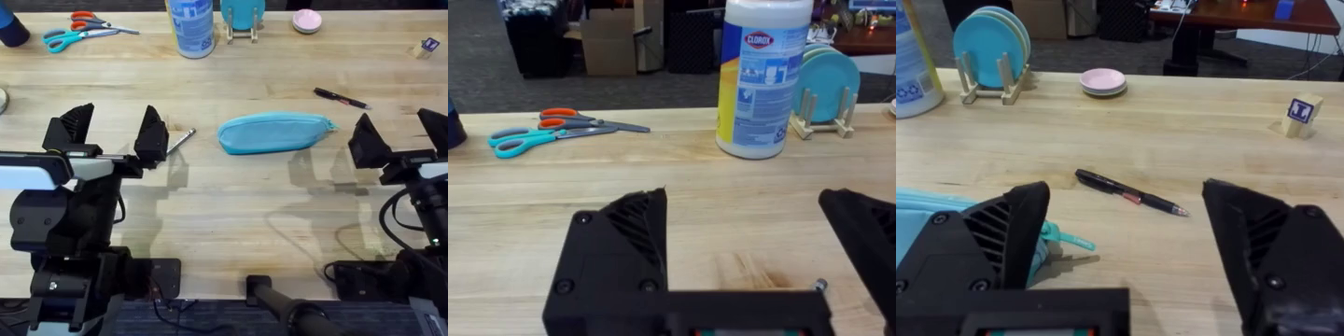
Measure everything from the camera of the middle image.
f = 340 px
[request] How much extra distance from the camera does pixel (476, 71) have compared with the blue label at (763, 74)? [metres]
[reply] ~2.878 m
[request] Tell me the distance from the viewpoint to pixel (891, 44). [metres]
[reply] ~1.327 m
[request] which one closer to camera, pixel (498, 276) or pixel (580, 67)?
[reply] pixel (498, 276)
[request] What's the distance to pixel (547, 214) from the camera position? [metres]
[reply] ~0.426 m
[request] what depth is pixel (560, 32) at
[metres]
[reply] ~3.081 m
